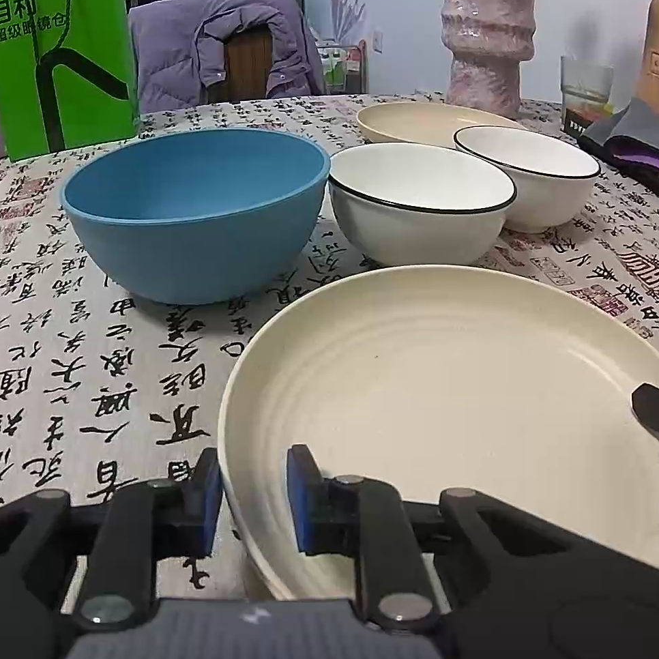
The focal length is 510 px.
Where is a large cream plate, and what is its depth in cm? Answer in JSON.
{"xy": [421, 377], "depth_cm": 21.3}
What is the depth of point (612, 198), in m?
0.401
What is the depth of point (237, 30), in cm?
112.0
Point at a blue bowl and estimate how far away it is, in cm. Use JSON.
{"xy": [228, 236], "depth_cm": 22.5}
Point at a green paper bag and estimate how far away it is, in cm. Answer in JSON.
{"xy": [54, 11], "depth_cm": 48.7}
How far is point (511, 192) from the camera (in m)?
0.262
